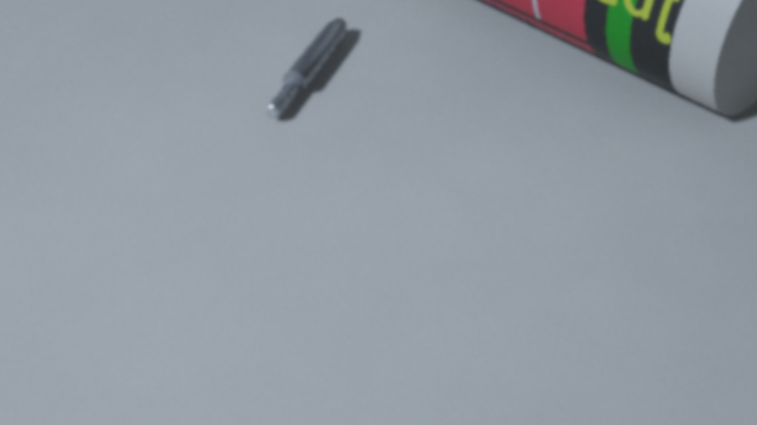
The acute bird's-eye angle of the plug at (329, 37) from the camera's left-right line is 73°.
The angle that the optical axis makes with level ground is 37°.
